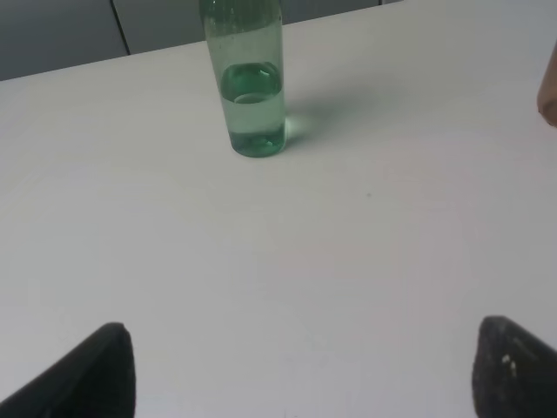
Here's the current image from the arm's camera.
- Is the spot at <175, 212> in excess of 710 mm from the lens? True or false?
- False.
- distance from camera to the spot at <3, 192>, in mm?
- 499 mm.
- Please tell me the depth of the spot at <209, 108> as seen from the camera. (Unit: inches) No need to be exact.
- 23 in.
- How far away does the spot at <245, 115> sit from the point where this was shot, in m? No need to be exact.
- 0.48 m.
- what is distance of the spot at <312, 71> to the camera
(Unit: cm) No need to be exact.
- 60 cm.
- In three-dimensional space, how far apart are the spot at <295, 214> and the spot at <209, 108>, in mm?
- 197 mm.
